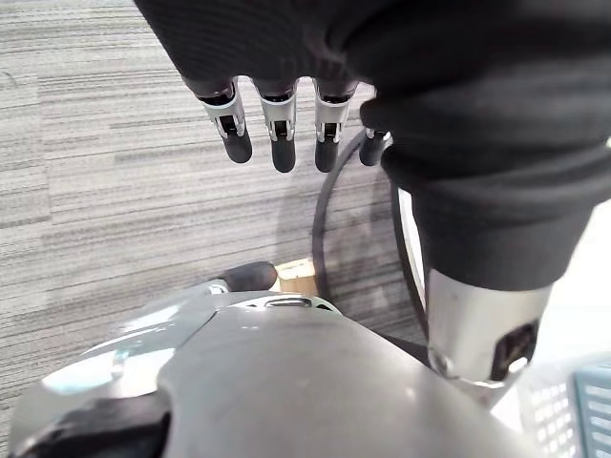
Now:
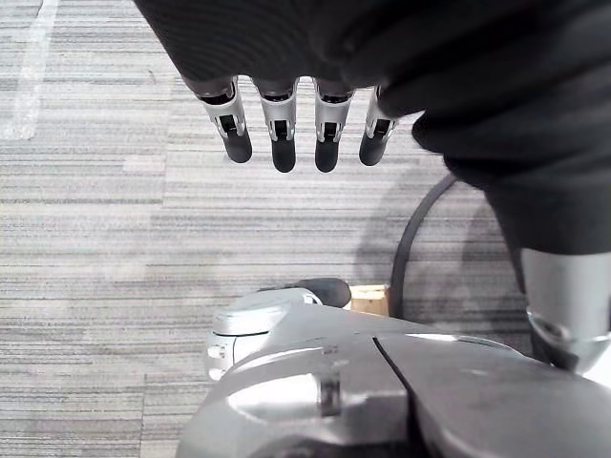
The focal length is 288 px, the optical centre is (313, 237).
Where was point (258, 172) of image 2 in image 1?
[157, 168]
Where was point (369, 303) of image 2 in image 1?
[296, 279]
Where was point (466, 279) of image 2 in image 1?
[377, 237]
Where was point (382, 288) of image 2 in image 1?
[305, 261]
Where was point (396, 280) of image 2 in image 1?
[317, 251]
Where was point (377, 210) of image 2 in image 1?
[289, 188]
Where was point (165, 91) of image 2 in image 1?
[30, 94]
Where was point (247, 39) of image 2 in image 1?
on the gripper
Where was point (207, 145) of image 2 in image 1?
[93, 148]
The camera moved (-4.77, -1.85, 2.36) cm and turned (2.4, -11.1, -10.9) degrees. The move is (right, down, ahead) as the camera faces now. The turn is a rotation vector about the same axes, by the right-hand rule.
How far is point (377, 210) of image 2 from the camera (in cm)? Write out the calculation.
In image 1: (289, 188)
Lens distortion: small
With the camera's turn undone = (289, 188) rotated by (-2.4, 11.1, 10.9) degrees = (353, 202)
Disparity in x = 353 - 377 = -24 px
Pixels from centre = 353 - 313 = 40 px
Depth = (focal length * move right - pixels from centre * move ahead) / disparity = (288 * (-4.77) - 40 * 2.36) / (-24) = (-1373.76 - 94.4) / (-24) = -1468.16 / (-24) = 61.2 cm
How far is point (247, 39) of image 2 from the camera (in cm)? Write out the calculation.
In image 1: it moves with the camera, so can't triangulate
Depth: about 7.0 cm
